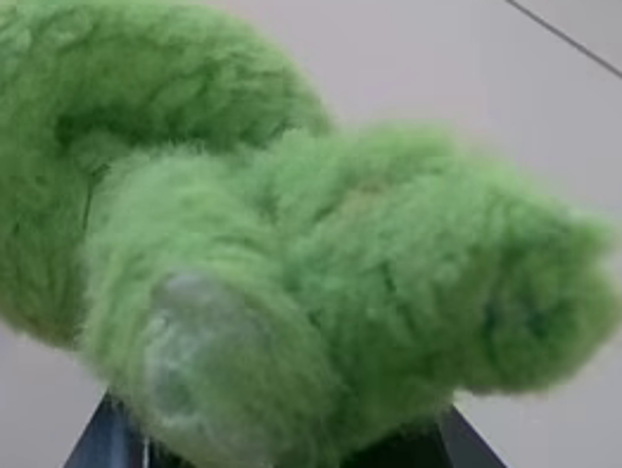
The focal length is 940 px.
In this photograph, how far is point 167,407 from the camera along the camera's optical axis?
58 mm

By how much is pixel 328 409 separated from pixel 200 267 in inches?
0.51

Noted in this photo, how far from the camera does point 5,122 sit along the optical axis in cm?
7.7

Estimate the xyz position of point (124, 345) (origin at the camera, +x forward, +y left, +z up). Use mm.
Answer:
(60, 12, -7)

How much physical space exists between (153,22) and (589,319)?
0.146 ft

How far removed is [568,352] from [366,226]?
0.048ft

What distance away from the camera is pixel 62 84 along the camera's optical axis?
0.260 feet

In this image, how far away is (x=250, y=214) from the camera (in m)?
0.069

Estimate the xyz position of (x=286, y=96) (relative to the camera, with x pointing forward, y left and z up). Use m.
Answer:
(0.086, 0.002, 0.012)

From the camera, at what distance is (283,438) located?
62 mm

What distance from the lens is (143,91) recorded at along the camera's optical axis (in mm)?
82

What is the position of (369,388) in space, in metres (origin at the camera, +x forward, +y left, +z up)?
(0.063, -0.004, -0.010)

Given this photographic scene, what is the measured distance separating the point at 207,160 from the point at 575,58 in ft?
0.850

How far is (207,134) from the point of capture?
0.083 m

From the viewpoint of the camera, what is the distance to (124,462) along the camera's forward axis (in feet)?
0.215

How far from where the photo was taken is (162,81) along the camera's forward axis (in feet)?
0.271
